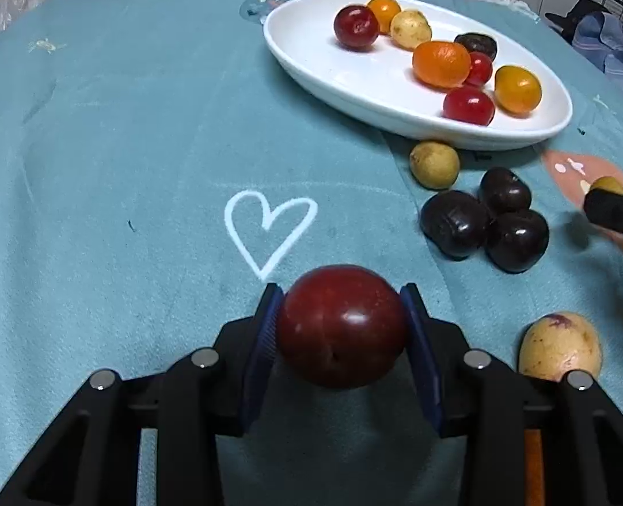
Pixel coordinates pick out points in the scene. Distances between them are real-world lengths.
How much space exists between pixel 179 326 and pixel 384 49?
0.901 ft

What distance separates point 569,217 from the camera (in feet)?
0.568

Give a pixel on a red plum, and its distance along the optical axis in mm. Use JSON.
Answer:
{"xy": [341, 327], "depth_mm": 97}

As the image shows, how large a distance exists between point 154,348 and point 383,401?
0.282 feet

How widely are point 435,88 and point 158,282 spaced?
9.06 inches

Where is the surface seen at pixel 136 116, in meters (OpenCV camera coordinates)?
(-0.113, -0.082, 0.193)

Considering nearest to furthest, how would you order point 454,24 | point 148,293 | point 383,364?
1. point 383,364
2. point 148,293
3. point 454,24

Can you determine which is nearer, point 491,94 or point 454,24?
point 491,94

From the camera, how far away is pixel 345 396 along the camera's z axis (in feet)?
0.389

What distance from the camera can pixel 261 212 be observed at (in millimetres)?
162

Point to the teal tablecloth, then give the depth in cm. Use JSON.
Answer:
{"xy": [110, 159], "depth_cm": 17.0}

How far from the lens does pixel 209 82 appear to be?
8.64 inches

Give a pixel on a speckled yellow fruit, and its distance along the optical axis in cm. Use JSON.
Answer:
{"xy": [560, 346], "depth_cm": 10.5}

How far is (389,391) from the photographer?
0.394ft

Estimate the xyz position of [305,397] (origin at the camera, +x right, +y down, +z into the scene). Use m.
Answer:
(-0.003, 0.051, 0.118)

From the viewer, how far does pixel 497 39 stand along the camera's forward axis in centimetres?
27.7

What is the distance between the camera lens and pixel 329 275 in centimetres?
10.9

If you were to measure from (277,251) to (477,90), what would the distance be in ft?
0.516

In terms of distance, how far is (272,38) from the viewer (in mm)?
200

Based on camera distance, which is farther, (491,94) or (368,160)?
(491,94)
